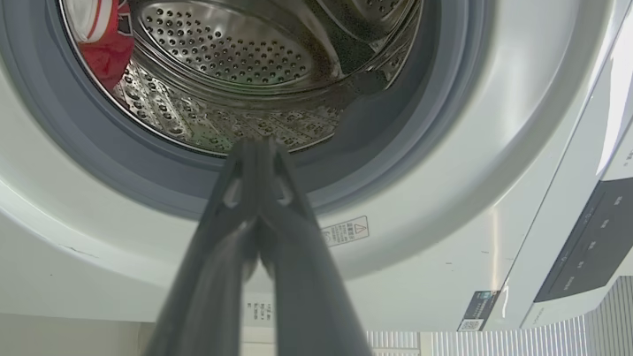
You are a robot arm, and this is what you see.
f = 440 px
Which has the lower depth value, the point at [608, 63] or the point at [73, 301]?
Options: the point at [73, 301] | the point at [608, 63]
the point at [608, 63]
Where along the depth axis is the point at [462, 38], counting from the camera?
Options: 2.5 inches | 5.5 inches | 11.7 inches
11.7 inches
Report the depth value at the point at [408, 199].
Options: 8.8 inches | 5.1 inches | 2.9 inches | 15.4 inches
15.4 inches
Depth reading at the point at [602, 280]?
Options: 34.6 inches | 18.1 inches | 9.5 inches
18.1 inches
